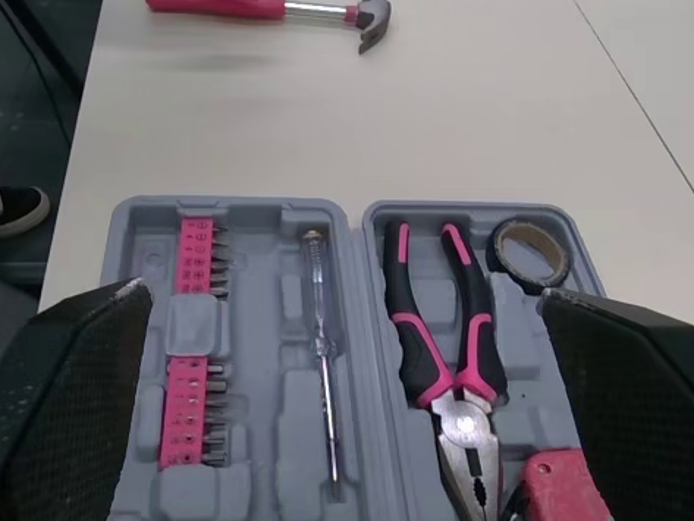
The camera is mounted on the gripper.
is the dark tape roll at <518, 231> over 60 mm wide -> no
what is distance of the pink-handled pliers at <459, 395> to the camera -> approximately 25.3 cm
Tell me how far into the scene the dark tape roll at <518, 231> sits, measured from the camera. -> approximately 31.1 cm
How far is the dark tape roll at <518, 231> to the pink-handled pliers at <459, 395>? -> approximately 10.6 cm
